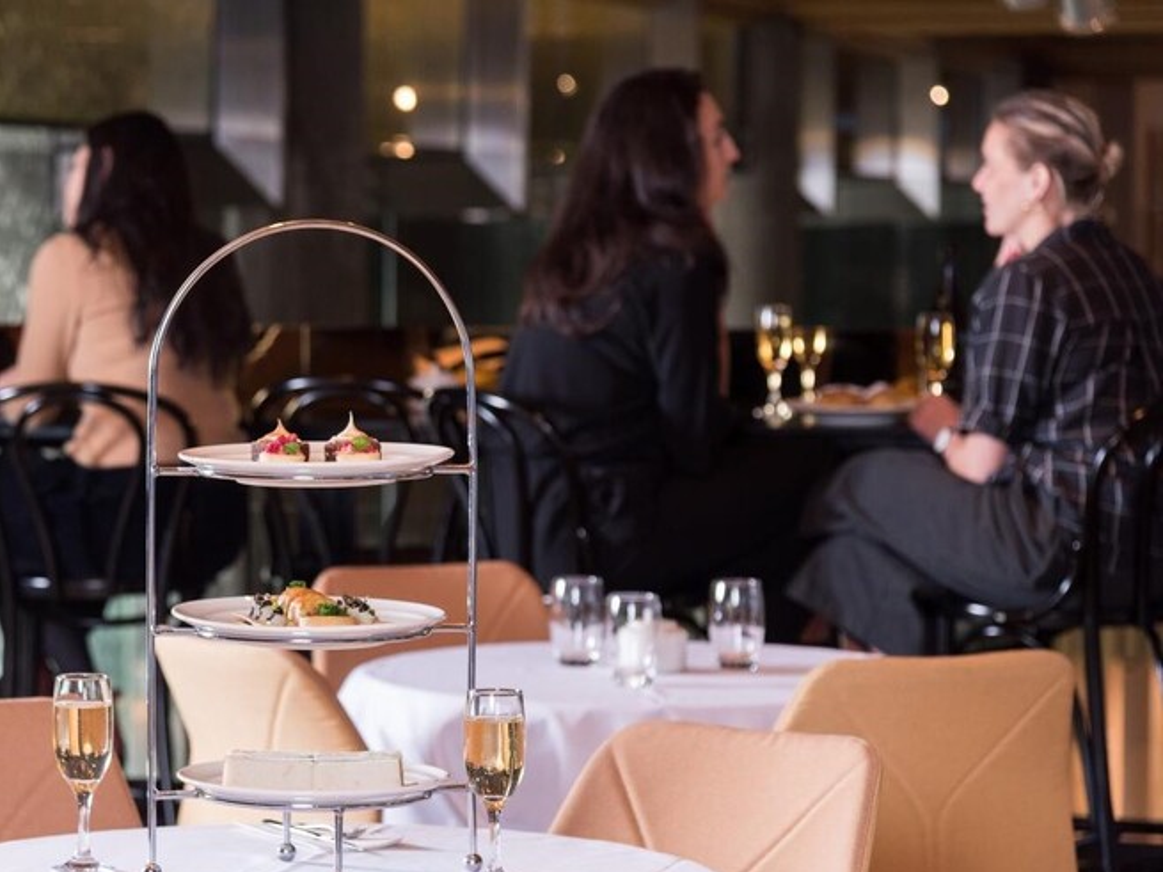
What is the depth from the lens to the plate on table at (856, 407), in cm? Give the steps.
Edges: (793, 408), (917, 401)
Actual size parallel to the image plane ≈ 24.2 cm
Size in pixels = sqrt((917 - 793)^2 + (408 - 401)^2) = 124 px
Focal length ≈ 4370 px
Distance from the camera = focal length * actual size / size in pixels = 4370 * 24.2 / 124 = 852.9 cm
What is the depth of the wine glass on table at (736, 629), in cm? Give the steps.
Edges: (736, 577), (736, 670)
Actual size parallel to the image plane ≈ 13.3 cm
Size in pixels = 670 - 577 = 93 px
Distance from the camera = focal length * actual size / size in pixels = 4370 * 13.3 / 93 = 625.0 cm
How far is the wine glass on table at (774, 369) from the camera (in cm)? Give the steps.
Edges: (774, 304), (774, 426)
Actual size parallel to the image plane ≈ 24.5 cm
Size in pixels = 426 - 304 = 122 px
Distance from the camera = focal length * actual size / size in pixels = 4370 * 24.5 / 122 = 877.6 cm
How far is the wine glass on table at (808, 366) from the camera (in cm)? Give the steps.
Edges: (810, 326), (810, 402)
Actual size parallel to the image plane ≈ 15.3 cm
Size in pixels = 402 - 326 = 76 px
Distance from the camera = focal length * actual size / size in pixels = 4370 * 15.3 / 76 = 879.8 cm
